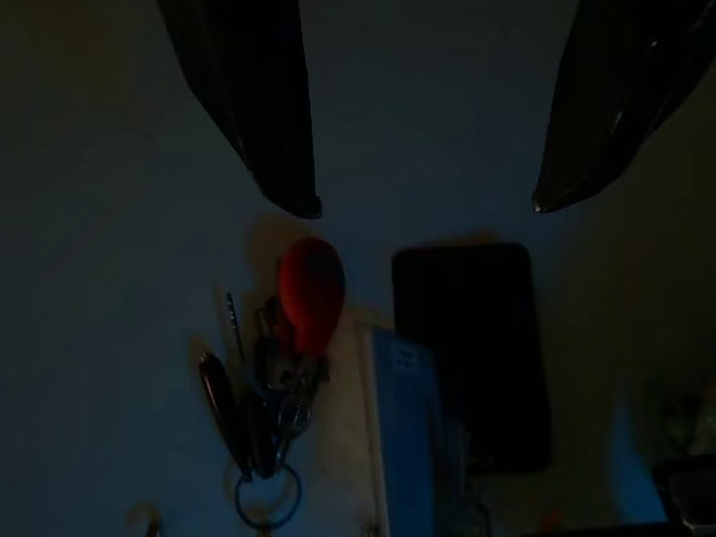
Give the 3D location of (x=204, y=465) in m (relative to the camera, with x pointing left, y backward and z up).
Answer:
(0.067, -0.237, -0.086)

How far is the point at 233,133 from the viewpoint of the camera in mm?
82

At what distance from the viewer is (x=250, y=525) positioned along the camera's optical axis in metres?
0.234

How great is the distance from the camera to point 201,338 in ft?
0.817

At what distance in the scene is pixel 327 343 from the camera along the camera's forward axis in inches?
9.66

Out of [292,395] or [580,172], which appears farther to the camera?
[292,395]

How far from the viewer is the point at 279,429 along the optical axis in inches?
9.38

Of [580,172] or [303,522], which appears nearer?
[580,172]

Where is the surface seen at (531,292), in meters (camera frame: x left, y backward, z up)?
(-0.091, -0.276, -0.012)

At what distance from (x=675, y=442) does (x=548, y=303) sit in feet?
0.306

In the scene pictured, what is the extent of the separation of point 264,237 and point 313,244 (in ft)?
0.094

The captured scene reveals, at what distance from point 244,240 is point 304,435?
97mm

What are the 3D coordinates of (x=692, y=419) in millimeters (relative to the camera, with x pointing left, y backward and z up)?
(-169, -261, -76)

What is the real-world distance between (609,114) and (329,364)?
198 mm

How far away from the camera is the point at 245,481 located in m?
0.238

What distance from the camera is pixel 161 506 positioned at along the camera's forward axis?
0.230m

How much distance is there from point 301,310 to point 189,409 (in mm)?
68

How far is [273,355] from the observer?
0.794 ft

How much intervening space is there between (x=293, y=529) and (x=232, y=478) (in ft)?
0.116

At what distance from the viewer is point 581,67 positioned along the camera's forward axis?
0.086m
